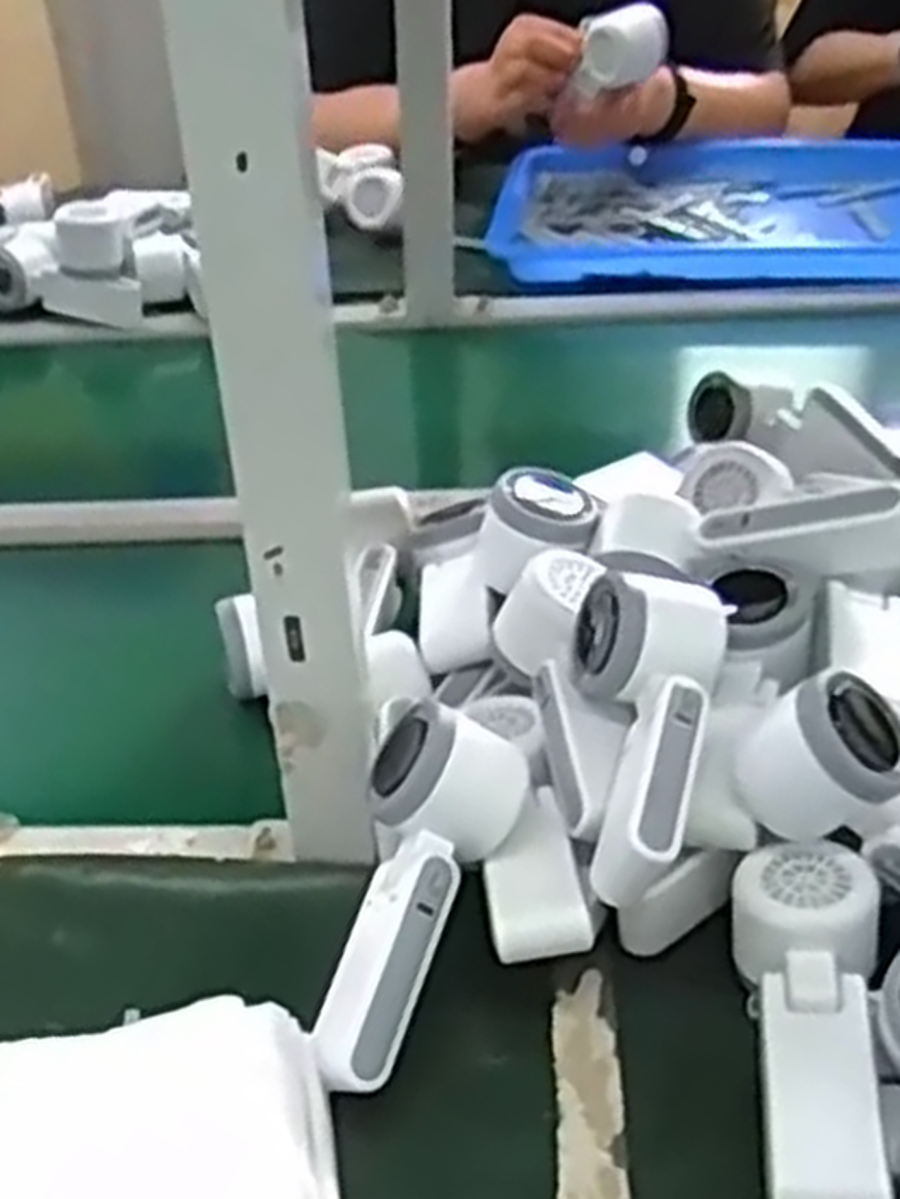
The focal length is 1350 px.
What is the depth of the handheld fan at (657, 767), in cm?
58.4
